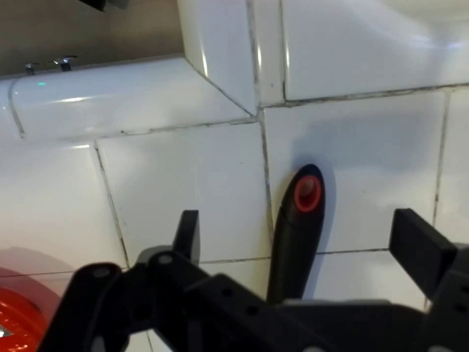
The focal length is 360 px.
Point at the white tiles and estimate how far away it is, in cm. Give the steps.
Pixel: (183, 185)
Edges: (114, 204), (266, 189)
Span in pixels = √((266 - 114)² + (204 - 189)²) = 153 px
Real span ≈ 10.8 cm
Distance from the camera = focal length · real span / span in pixels = 360 · 10.8 / 153 = 25.4 cm
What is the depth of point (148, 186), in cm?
24.8
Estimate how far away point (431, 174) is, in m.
0.235
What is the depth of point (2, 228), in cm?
27.1
